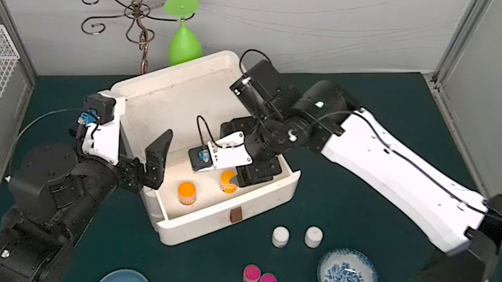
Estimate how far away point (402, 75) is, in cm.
123.5
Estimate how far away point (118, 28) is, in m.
0.86
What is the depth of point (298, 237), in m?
0.91
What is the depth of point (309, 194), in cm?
82.3
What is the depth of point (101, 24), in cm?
87.0
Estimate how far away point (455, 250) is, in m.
0.47
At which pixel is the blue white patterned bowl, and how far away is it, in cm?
(349, 280), 86.0 cm
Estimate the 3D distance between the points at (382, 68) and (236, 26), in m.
0.44
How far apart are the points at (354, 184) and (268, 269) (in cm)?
41.1
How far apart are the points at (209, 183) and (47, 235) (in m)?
0.38
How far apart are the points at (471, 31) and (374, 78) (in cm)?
26.6
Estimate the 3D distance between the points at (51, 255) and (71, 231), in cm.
4.1
